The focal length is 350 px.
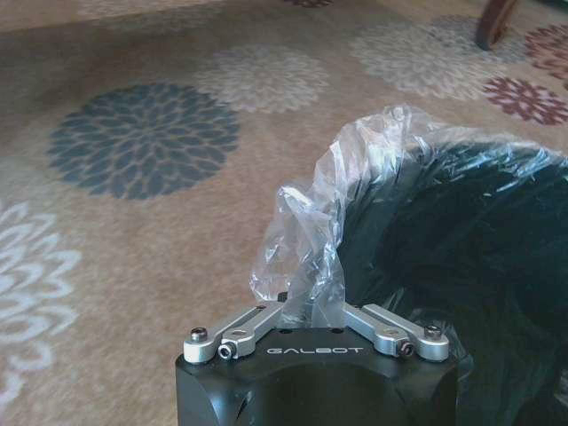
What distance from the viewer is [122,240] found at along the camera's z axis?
0.555 meters

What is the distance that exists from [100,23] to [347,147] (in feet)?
3.700

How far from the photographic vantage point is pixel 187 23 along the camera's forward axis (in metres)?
1.048

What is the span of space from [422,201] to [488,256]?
6.8 centimetres

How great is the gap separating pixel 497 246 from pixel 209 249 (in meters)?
0.416

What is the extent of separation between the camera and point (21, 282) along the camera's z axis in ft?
1.637

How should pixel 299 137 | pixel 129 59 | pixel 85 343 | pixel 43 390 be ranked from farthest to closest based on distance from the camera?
1. pixel 129 59
2. pixel 299 137
3. pixel 85 343
4. pixel 43 390

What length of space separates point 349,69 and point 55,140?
0.715 metres

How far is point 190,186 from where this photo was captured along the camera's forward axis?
0.636 m

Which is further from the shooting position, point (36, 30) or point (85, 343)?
point (36, 30)

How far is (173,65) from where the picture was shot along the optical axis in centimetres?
89.4

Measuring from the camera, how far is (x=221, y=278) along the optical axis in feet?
1.722

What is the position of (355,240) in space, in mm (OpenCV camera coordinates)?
(40, 13, 203)

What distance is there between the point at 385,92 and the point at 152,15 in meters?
0.753

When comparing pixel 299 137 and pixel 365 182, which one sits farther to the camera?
pixel 299 137

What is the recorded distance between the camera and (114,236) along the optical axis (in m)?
0.558

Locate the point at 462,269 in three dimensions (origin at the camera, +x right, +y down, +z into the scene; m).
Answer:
(0.123, 0.036, 0.242)

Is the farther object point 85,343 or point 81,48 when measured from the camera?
point 81,48

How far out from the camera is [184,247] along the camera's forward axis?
55.4 cm

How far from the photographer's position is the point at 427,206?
0.709 feet

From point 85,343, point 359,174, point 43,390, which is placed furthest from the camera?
point 85,343

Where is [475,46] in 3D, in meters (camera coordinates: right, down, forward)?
(0.586, -0.529, 1.072)

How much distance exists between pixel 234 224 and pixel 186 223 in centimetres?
7.9
